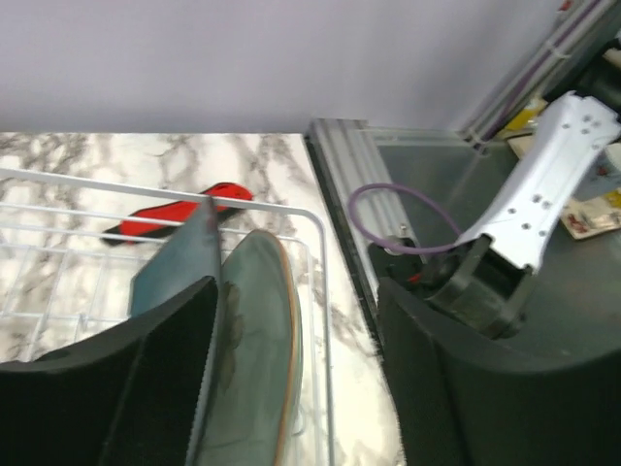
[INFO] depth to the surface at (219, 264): 21 cm
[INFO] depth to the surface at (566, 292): 55 cm
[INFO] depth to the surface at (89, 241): 38 cm
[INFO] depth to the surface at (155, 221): 34 cm
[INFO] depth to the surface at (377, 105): 57 cm
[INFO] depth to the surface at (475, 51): 52 cm
